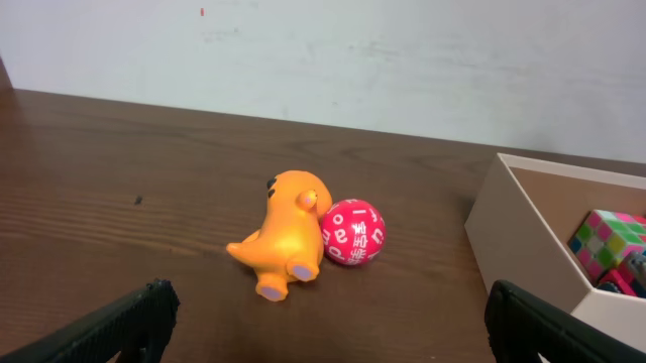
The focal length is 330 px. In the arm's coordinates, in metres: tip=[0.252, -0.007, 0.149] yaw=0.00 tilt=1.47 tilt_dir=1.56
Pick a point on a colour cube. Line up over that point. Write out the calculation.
Colour cube: pixel (611, 233)
Going straight down, the gripper lands: below the image
Gap right in the image ≈ 0.307 m
Gap up in the image ≈ 0.192 m
Image right, in the arm's axes = (cos(yaw), sin(yaw)) = (cos(0.00), sin(0.00)) = (1.000, 0.000)
Image up, in the arm's axes = (-sin(yaw), cos(yaw)) = (0.000, 1.000)
Move = gap right × image right + gap up × image up = 0.307 × (1.000, 0.000) + 0.192 × (0.000, 1.000) = (0.307, 0.192) m
Goal = tip + move = (0.252, -0.007) + (0.307, 0.192) = (0.559, 0.185) m
Distance to move = √(0.307² + 0.192²) = 0.362 m
Already lined up (within 0.02 m)? 0.362 ≥ 0.02, so no
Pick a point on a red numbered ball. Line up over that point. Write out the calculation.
Red numbered ball: pixel (353, 226)
Going straight down, the gripper lands: below the image
Gap right in the image ≈ 0.039 m
Gap up in the image ≈ 0.164 m
Image right, in the arm's axes = (cos(yaw), sin(yaw)) = (cos(0.00), sin(0.00)) = (1.000, 0.000)
Image up, in the arm's axes = (-sin(yaw), cos(yaw)) = (0.000, 1.000)
Move = gap right × image right + gap up × image up = 0.039 × (1.000, 0.000) + 0.164 × (0.000, 1.000) = (0.039, 0.164) m
Goal = tip + move = (0.252, -0.007) + (0.039, 0.164) = (0.291, 0.157) m
Distance to move = √(0.039² + 0.164²) = 0.169 m
Already lined up (within 0.02 m)? 0.169 ≥ 0.02, so no
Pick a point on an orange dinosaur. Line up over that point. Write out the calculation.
Orange dinosaur: pixel (281, 250)
Going straight down, the gripper lands: below the image
Gap right in the image ≈ -0.021 m
Gap up in the image ≈ 0.124 m
Image right, in the arm's axes = (cos(yaw), sin(yaw)) = (cos(0.00), sin(0.00)) = (1.000, 0.000)
Image up, in the arm's axes = (-sin(yaw), cos(yaw)) = (0.000, 1.000)
Move = gap right × image right + gap up × image up = -0.021 × (1.000, 0.000) + 0.124 × (0.000, 1.000) = (-0.021, 0.124) m
Goal = tip + move = (0.252, -0.007) + (-0.021, 0.124) = (0.231, 0.117) m
Distance to move = √((-0.021)² + 0.124²) = 0.126 m
Already lined up (within 0.02 m)? 0.126 ≥ 0.02, so no
